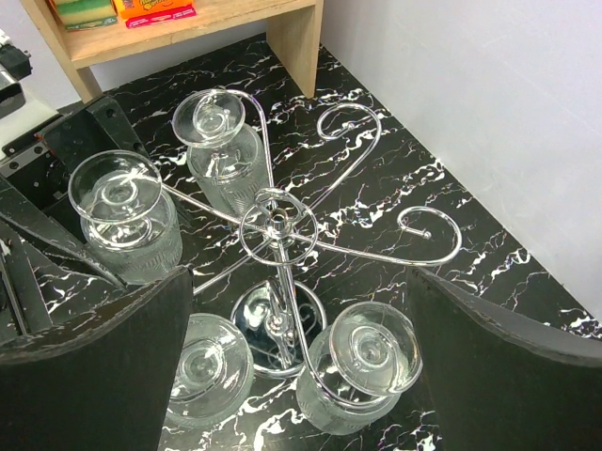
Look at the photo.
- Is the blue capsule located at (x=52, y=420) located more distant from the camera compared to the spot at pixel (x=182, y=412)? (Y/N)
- I can't see the blue capsule here.
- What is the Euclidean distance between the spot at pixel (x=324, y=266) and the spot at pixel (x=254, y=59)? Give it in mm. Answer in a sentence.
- From the spot at pixel (x=324, y=266) to the spot at pixel (x=254, y=59) it is 510 millimeters.
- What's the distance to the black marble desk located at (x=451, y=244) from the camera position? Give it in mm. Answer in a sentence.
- By my estimate, the black marble desk located at (x=451, y=244) is 632 millimeters from the camera.
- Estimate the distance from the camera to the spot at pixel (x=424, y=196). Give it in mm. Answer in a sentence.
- Measured from the camera, the spot at pixel (x=424, y=196) is 673 millimeters away.
